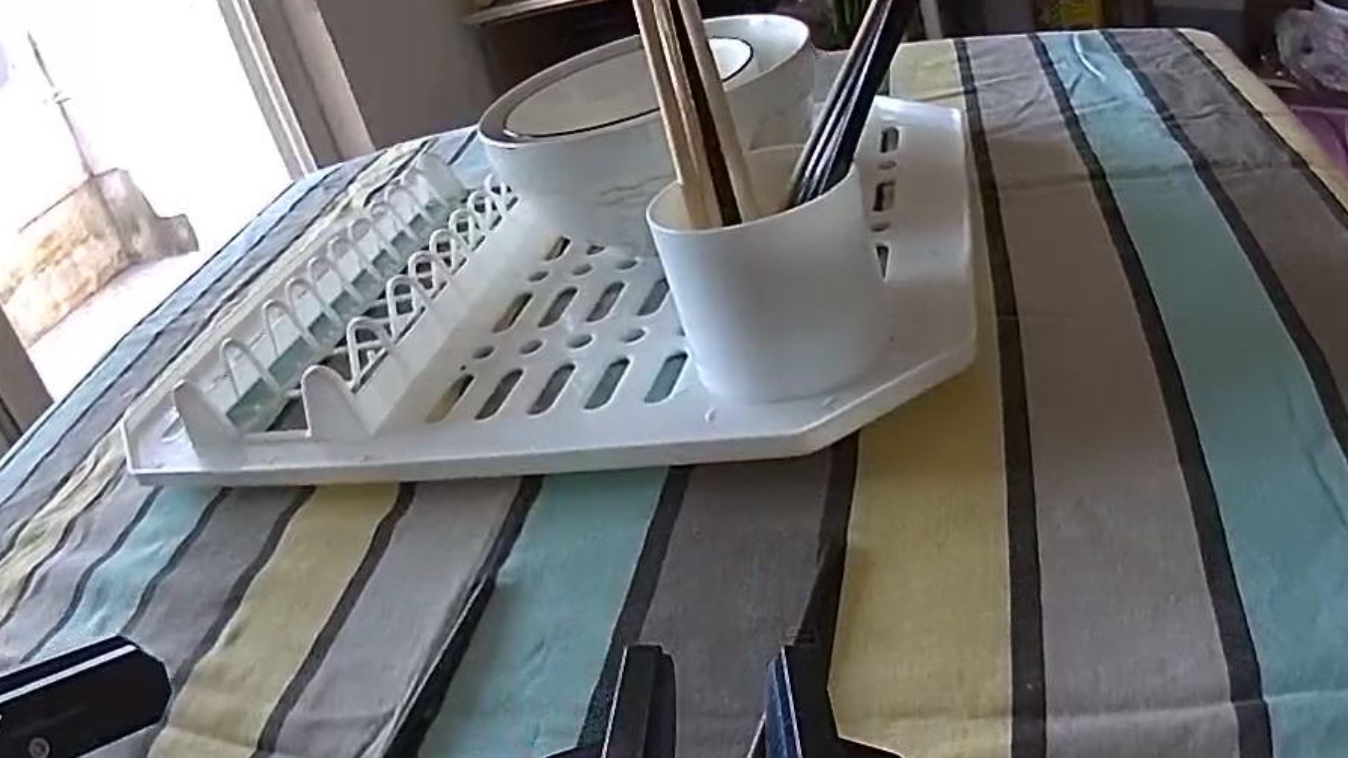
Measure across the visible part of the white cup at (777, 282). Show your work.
True span: about 6.3 cm
Endpoints: (676, 303), (878, 262)
Span in pixels = sqrt((878 - 676)^2 + (303 - 262)^2) = 206 px
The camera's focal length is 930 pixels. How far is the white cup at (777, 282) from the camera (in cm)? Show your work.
Depth = focal length * true span / span in pixels = 930 * 6.3 / 206 = 28.4 cm
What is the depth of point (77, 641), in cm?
29.8
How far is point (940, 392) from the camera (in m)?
0.291
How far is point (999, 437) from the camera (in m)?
0.269
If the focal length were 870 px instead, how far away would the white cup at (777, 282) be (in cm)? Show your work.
Depth = focal length * true span / span in pixels = 870 * 6.3 / 206 = 26.6 cm
